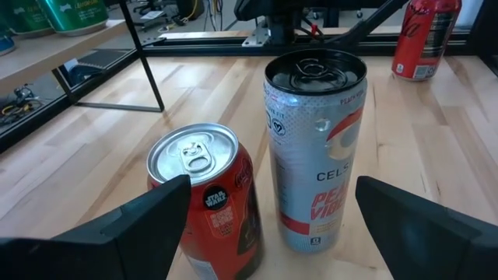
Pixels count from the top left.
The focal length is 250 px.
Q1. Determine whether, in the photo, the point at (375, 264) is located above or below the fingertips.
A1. below

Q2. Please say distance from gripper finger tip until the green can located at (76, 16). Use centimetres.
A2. 31.3 centimetres

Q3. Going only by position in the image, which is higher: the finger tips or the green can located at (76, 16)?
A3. the green can located at (76, 16)

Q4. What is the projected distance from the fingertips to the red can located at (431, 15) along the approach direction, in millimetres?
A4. 282 millimetres

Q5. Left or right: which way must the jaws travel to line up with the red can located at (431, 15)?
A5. right

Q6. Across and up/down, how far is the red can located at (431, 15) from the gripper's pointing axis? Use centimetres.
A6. 23.4 centimetres right / 10.3 centimetres up

